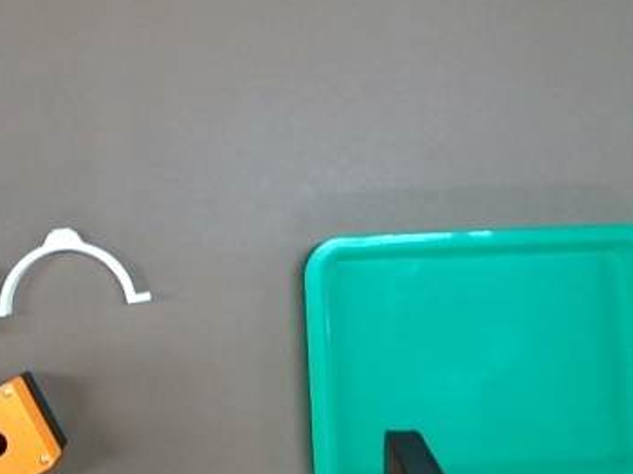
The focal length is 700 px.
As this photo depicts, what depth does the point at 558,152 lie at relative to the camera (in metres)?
0.701

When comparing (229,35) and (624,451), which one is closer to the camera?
(229,35)

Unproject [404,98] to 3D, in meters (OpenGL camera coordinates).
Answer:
(0.084, 0.134, -0.679)

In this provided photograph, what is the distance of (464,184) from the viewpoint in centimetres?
68.6

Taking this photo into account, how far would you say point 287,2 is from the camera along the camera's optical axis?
66.4 cm

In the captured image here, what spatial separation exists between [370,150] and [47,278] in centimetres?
32.6

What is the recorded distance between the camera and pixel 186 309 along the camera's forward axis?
2.116ft

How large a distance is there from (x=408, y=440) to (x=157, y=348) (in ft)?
1.719

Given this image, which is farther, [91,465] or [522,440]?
[522,440]

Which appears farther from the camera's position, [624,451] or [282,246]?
[624,451]

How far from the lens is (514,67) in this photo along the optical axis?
696 millimetres

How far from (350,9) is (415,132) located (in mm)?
134

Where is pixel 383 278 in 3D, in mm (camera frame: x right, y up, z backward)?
(61, -38, -671)

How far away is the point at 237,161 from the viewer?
2.146 ft

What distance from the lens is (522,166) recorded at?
0.695m

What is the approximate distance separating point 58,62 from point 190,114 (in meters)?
0.135

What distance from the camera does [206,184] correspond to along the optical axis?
64.9 centimetres

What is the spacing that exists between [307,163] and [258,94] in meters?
0.080

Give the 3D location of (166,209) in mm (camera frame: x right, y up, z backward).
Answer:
(-140, 25, -643)

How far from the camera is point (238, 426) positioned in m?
0.651

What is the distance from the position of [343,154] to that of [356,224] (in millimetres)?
68
